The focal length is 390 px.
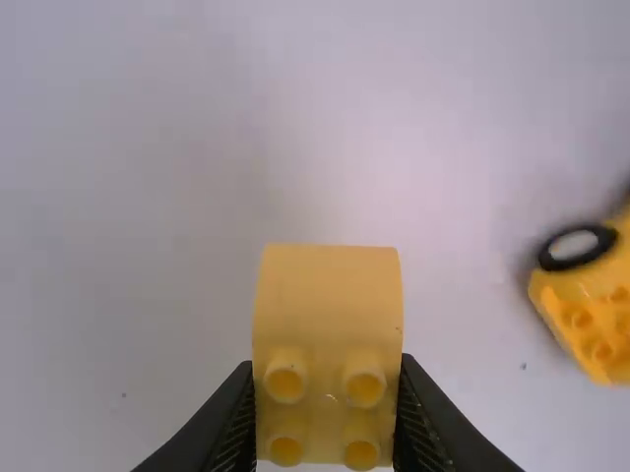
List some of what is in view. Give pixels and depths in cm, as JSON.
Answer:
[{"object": "yellow block", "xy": [330, 325], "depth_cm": 7.9}]

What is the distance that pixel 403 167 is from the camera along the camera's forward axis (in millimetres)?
151

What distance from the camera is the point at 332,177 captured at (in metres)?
0.150

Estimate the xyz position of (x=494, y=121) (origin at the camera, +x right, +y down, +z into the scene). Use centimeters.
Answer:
(6.7, -4.6, 15.0)

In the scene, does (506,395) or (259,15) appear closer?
(259,15)

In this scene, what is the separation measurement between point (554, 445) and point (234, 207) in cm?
18.0

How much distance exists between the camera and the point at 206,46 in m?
0.140

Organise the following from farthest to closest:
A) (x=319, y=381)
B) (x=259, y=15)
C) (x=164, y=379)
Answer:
(x=164, y=379) → (x=259, y=15) → (x=319, y=381)

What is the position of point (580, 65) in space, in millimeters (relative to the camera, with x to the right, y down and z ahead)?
(100, -68, 148)

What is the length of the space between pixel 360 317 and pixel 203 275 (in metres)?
0.093

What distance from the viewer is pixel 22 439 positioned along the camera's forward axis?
161 mm

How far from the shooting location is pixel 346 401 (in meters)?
0.081

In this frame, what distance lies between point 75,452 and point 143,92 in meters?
0.153

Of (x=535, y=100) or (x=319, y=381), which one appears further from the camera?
(x=535, y=100)

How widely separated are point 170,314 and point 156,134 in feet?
0.233

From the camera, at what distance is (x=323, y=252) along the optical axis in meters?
0.090

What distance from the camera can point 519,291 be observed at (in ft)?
0.531

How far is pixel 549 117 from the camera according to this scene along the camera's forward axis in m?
0.151
